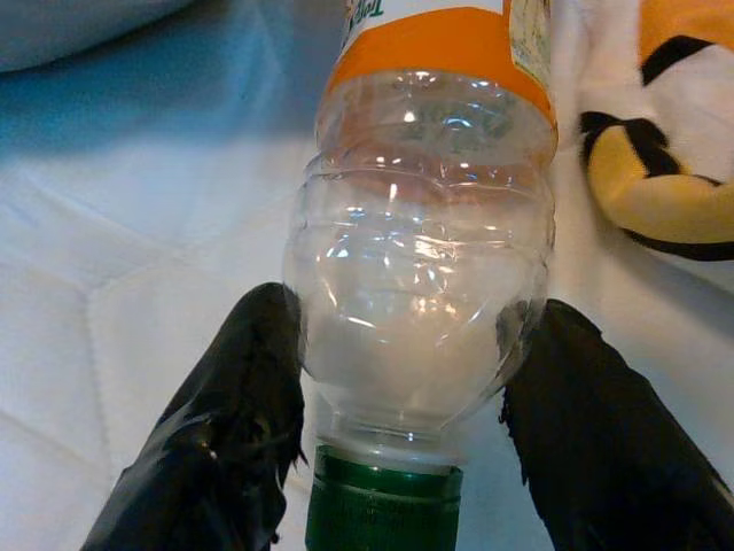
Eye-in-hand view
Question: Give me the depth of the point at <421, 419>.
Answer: I'd estimate 8.3cm.

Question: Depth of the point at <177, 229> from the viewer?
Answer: Its depth is about 14.3cm.

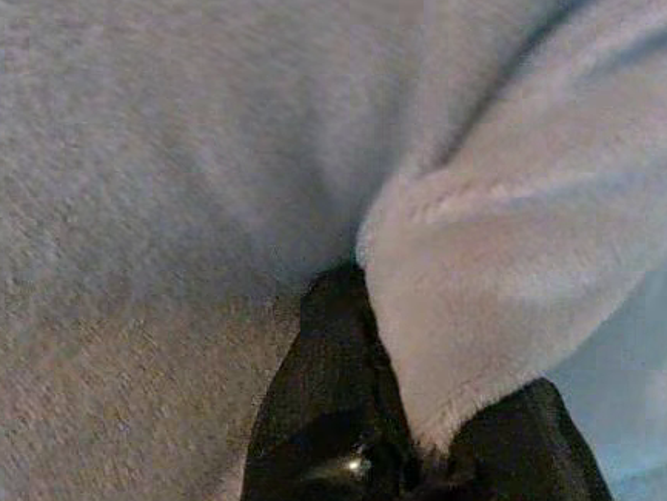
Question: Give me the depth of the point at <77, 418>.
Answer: I'd estimate 7.7cm.

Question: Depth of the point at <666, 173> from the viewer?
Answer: Its depth is about 6.8cm.

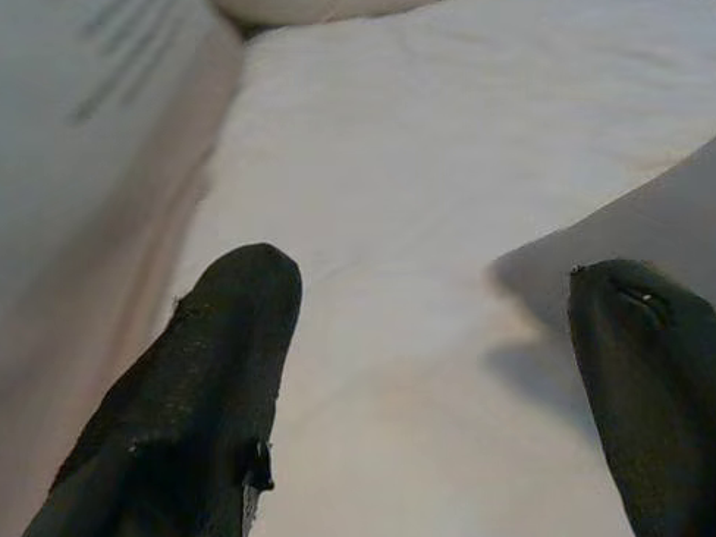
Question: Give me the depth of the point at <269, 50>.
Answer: I'd estimate 86.6cm.

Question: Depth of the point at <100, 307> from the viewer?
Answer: Its depth is about 41.2cm.

